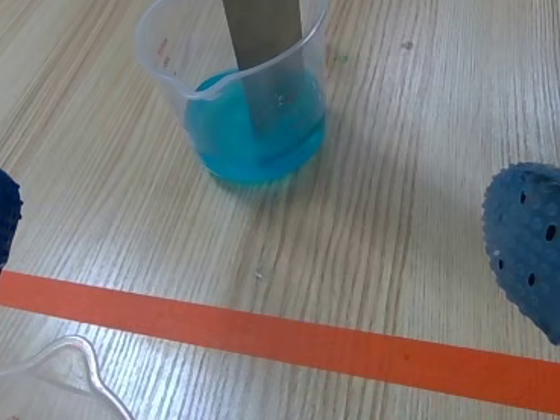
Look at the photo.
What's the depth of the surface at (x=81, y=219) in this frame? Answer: About 13 in from the camera.
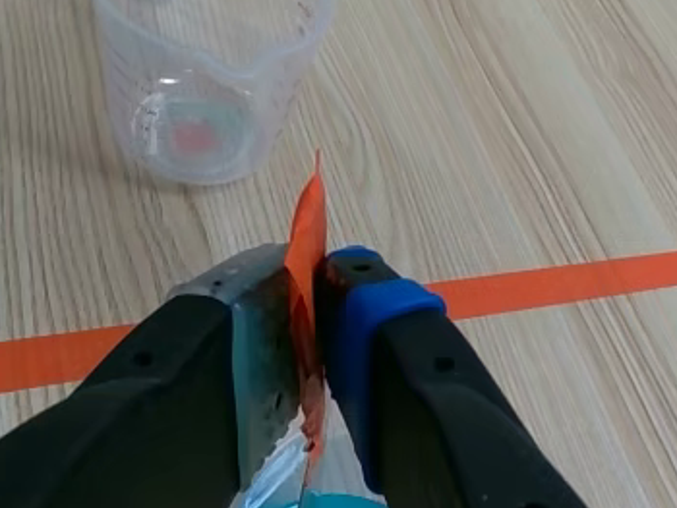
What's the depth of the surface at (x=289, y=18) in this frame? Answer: About 16 in from the camera.
